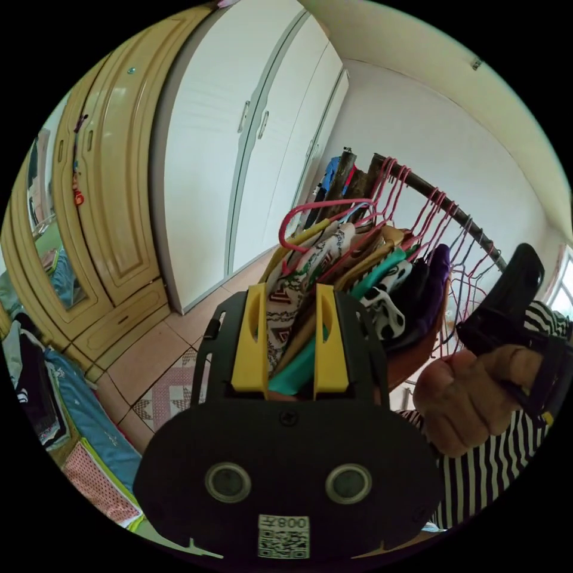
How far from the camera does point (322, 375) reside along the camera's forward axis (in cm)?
6.6

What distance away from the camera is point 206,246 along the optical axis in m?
0.762

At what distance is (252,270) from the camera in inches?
51.96

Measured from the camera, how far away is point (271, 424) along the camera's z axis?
4.5 cm

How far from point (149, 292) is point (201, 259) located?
0.305 meters

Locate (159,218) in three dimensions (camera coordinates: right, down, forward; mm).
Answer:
(-480, -275, 472)

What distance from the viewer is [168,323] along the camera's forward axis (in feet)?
2.575

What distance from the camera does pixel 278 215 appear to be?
1301 mm

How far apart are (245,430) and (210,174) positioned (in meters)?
0.767

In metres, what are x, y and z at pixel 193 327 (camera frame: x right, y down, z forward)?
(-0.528, 0.194, 0.824)

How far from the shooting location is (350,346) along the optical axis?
3.01 inches

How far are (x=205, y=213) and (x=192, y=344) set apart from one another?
0.638 metres

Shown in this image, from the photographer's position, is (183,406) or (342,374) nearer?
(342,374)

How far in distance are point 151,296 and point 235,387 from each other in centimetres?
85.1

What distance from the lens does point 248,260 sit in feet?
4.161

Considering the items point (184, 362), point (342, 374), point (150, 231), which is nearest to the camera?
point (342, 374)

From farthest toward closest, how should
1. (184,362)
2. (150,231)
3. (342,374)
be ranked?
(184,362) → (150,231) → (342,374)

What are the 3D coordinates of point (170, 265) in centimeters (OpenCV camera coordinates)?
(-50.8, -11.7, 60.7)

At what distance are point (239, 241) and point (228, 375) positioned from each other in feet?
3.471

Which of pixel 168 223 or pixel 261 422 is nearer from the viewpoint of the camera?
pixel 261 422

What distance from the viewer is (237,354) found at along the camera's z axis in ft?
0.239

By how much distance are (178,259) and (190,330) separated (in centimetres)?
39.6

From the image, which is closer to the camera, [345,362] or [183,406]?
[345,362]
